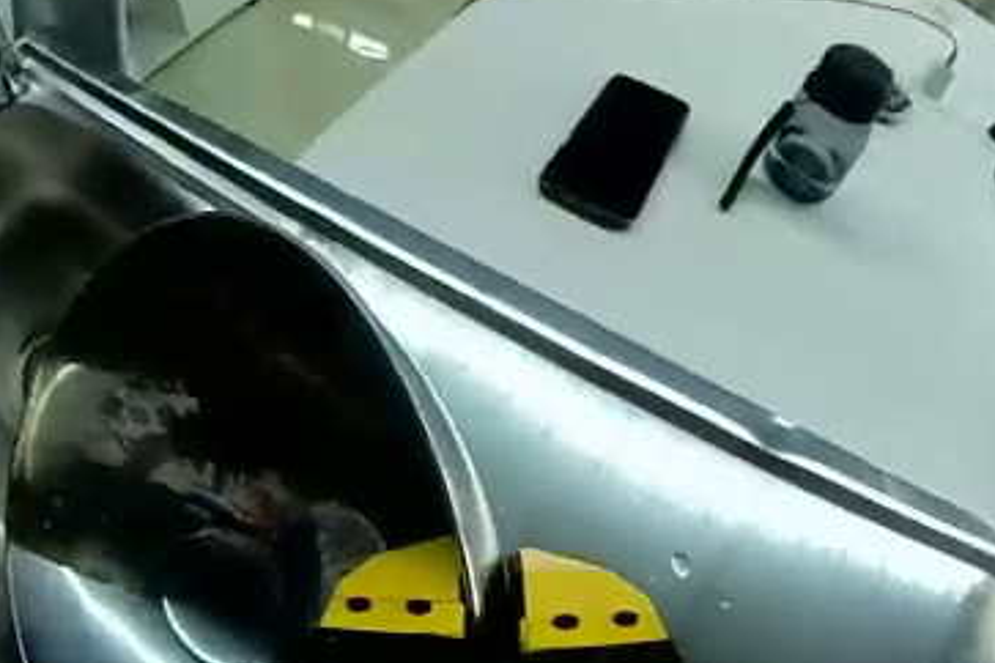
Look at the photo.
**How wide does the hand have to open to take the phone, in inches? Reply in plain English.**
About 2.9 inches across.

**what is distance of the phone to the camera
(in inches) Reply in plain English.**
Maybe 16.9 inches.

